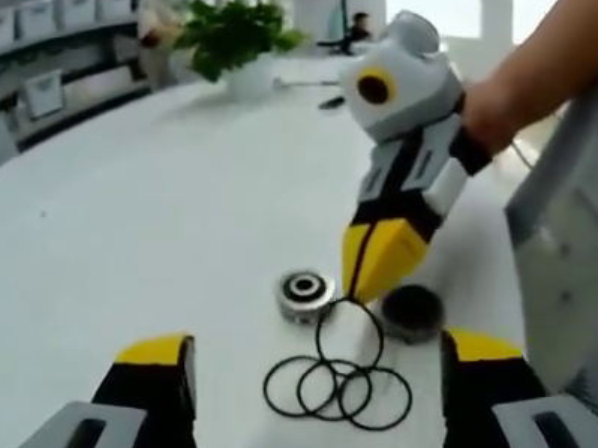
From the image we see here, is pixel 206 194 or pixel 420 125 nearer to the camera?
pixel 420 125

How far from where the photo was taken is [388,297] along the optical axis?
20.7 centimetres

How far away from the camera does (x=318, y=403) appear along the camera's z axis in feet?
0.545

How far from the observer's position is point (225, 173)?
1.427 ft

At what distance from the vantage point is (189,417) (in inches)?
3.28

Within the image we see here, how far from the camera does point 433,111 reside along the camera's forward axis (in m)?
0.196

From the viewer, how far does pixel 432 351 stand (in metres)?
0.186

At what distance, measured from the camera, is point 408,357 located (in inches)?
7.28

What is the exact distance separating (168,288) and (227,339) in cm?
7.9

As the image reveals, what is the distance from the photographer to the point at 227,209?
1.163ft

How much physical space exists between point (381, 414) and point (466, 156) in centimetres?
16.6

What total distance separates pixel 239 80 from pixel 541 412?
0.892 m

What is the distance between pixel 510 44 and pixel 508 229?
190.57 inches

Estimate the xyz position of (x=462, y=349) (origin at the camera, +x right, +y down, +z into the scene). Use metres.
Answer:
(0.054, 0.044, 0.091)

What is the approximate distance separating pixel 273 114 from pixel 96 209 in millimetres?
437

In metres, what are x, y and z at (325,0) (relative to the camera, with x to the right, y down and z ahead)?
(0.377, -3.322, 3.907)

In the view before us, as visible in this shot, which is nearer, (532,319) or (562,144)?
(532,319)

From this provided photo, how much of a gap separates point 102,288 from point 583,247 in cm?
42.4

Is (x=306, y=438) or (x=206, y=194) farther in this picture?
(x=206, y=194)

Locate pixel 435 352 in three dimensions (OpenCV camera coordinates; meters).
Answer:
(0.088, 0.087, 0.184)

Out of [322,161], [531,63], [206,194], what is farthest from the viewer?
[322,161]

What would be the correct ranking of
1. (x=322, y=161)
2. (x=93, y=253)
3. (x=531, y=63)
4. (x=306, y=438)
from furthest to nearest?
(x=322, y=161), (x=93, y=253), (x=531, y=63), (x=306, y=438)

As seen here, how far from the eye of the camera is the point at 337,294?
9.35 inches
